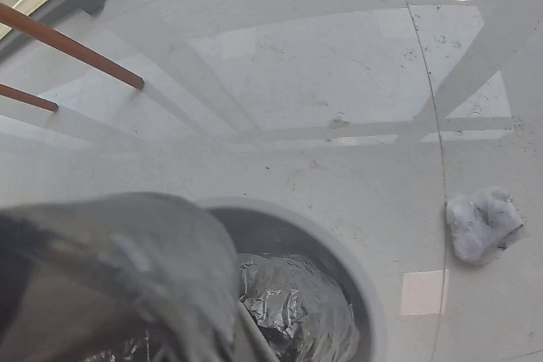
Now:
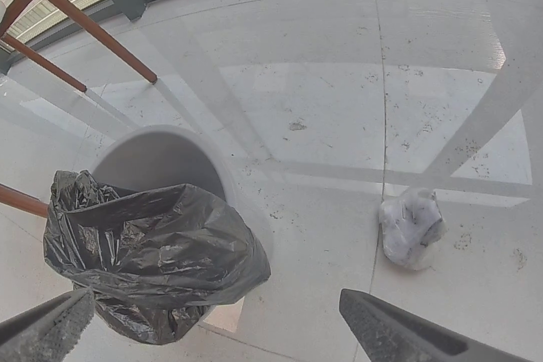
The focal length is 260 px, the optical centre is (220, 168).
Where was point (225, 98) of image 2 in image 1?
[239, 97]
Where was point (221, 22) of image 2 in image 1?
[208, 1]
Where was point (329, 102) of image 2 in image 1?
[368, 89]
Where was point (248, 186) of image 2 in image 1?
[295, 203]
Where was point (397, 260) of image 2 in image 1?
[470, 261]
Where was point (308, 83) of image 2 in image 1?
[338, 67]
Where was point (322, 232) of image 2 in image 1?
[389, 243]
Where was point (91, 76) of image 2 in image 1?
[60, 89]
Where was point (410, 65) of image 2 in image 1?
[446, 36]
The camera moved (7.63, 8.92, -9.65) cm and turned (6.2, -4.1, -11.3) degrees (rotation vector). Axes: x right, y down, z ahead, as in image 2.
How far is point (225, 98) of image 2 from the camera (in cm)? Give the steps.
In image 1: (239, 97)
Lens distortion: small
With the camera's turn undone = (239, 97) rotated by (-6.2, 4.1, 11.3) degrees = (268, 133)
Shift in x = 268 - 225 = 43 px
Pixels from centre = 268 - 220 = 48 px
Depth = (focal length * move right - pixels from centre * move ahead) / shift = (260 * 7.63 - 48 * (-9.65)) / 43 = (1983.8 - (-463.2)) / 43 = 2447 / 43 = 56.9 cm
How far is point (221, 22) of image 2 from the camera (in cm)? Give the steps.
In image 1: (208, 1)
Lens distortion: too large to triangulate
Estimated depth ~ 66.3 cm
